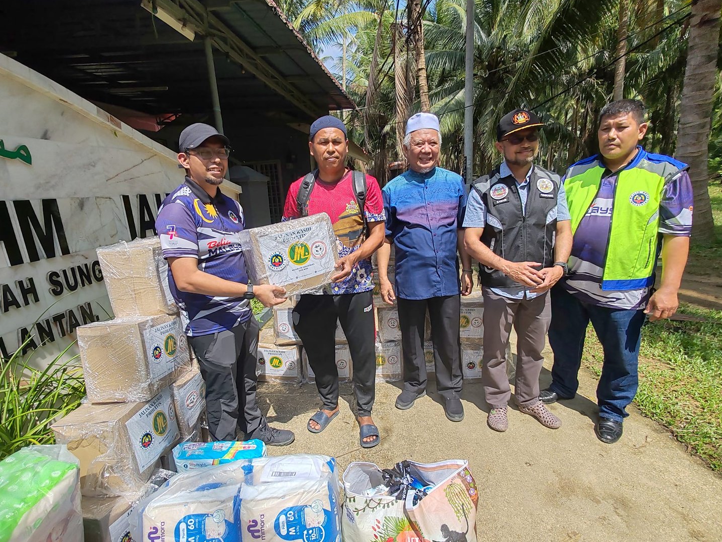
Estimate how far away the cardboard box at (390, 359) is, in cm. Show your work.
Endpoints: (388, 341), (388, 380)
Actual size ≈ 35.8 cm
Size in pixels = 380 - 341 = 39 px
Focal length ≈ 390 px
Distance from the camera = focal length * actual size / size in pixels = 390 * 35.8 / 39 = 358.0 cm
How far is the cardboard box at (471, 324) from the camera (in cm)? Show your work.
Endpoints: (471, 306), (471, 338)
Actual size ≈ 28.4 cm
Size in pixels = 338 - 306 = 32 px
Distance from the camera = focal length * actual size / size in pixels = 390 * 28.4 / 32 = 346.1 cm
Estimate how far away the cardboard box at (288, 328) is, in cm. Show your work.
Endpoints: (284, 308), (288, 345)
Actual size ≈ 34.1 cm
Size in pixels = sqrt((288 - 284)^2 + (345 - 308)^2) = 37 px
Distance from the camera = focal length * actual size / size in pixels = 390 * 34.1 / 37 = 359.4 cm
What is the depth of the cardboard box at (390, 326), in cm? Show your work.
Endpoints: (387, 307), (390, 341)
Actual size ≈ 31.2 cm
Size in pixels = sqrt((390 - 387)^2 + (341 - 307)^2) = 34 px
Distance from the camera = focal length * actual size / size in pixels = 390 * 31.2 / 34 = 357.9 cm
